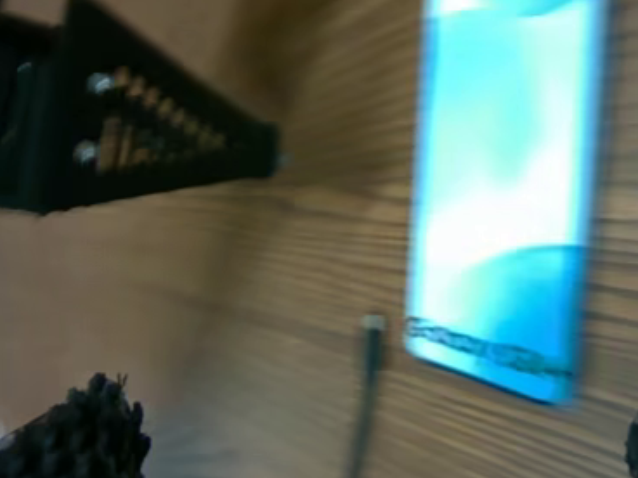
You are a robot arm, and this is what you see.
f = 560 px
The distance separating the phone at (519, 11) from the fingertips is 15.6cm.
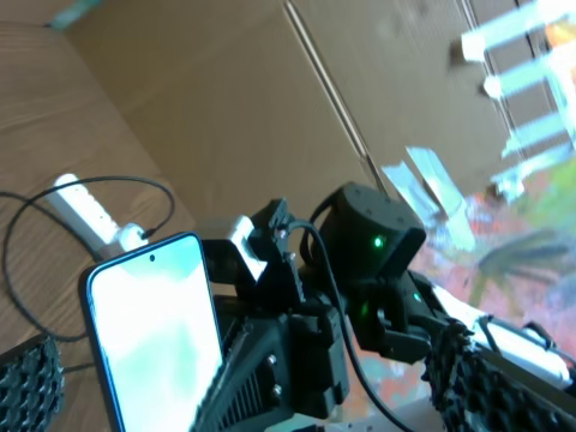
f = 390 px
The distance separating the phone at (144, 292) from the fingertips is 9.2cm.
